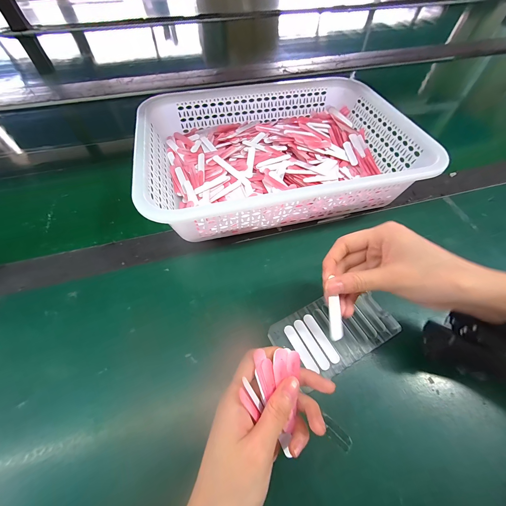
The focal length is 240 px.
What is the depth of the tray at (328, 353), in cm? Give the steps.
Edges: (268, 336), (401, 327)
Real size ≈ 13.8 cm
Size in the image = √((401 - 268)² + (336 - 327)²) = 133 px
Depth = focal length · real size / size in the image = 240 · 13.8 / 133 = 24.9 cm
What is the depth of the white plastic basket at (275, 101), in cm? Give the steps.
Edges: (131, 184), (447, 150)
Real size ≈ 46.1 cm
Size in the image = √((447 - 131)² + (184 - 150)²) = 318 px
Depth = focal length · real size / size in the image = 240 · 46.1 / 318 = 34.8 cm
